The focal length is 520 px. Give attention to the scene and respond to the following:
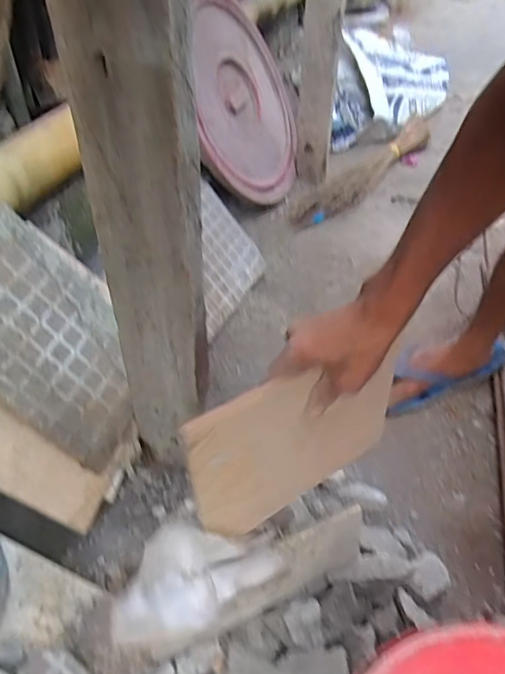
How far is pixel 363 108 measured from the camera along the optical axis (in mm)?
1385

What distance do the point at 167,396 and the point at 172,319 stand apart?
0.409 ft

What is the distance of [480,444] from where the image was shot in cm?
76.8

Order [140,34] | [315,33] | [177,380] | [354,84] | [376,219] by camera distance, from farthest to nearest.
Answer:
[354,84], [376,219], [315,33], [177,380], [140,34]

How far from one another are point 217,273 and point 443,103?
100.4 cm

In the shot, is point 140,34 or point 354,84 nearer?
point 140,34

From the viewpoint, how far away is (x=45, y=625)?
522 millimetres

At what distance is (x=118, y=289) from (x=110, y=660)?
37.7cm

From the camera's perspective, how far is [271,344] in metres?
0.904

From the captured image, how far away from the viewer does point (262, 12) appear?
4.270 ft

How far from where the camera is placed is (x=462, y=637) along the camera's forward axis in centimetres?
36.5

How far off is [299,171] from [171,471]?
849mm

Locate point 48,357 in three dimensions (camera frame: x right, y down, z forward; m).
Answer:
(-0.238, 0.024, 0.606)

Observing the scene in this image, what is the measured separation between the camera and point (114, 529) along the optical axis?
0.658 m

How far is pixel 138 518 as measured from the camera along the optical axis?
0.678 m

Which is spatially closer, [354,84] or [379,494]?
[379,494]

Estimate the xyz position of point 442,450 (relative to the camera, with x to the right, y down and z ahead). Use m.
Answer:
(0.279, 0.166, 0.764)

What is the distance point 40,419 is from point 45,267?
185mm

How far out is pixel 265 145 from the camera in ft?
3.827

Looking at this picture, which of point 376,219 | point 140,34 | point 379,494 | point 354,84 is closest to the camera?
point 140,34

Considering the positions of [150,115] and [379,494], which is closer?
[150,115]

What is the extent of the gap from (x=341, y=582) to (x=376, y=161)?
1028 mm

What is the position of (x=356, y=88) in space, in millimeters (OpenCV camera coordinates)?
(277, -663, 1384)
